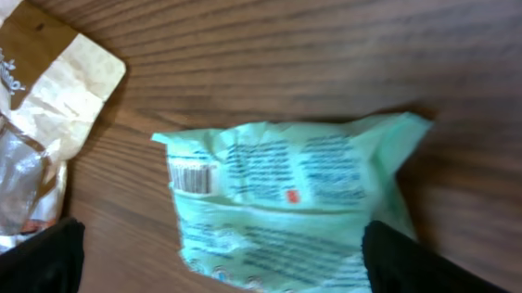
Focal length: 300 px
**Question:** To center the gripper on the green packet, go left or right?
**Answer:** Right.

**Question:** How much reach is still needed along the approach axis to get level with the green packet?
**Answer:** 2.9 cm.

